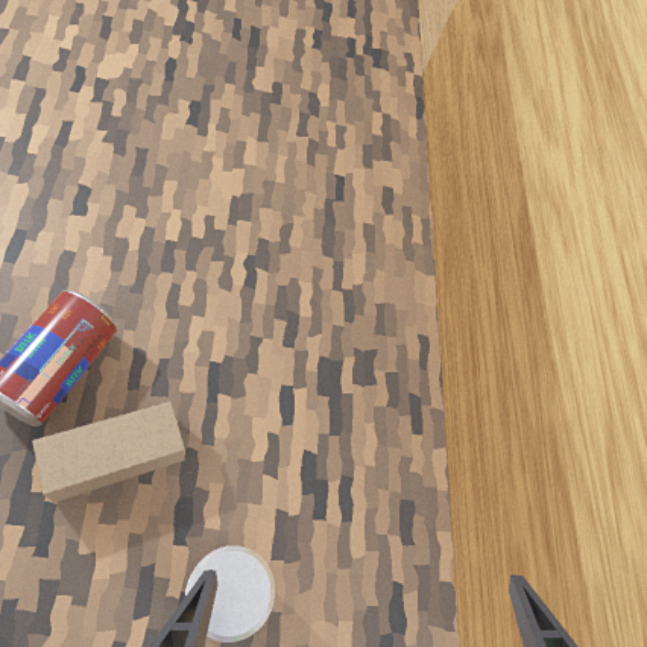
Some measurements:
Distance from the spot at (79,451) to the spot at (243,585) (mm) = 196
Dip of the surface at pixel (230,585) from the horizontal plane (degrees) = 0
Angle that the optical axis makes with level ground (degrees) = 62
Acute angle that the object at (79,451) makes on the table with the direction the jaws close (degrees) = 22
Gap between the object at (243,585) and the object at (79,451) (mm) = 96
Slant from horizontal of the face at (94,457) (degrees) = 0
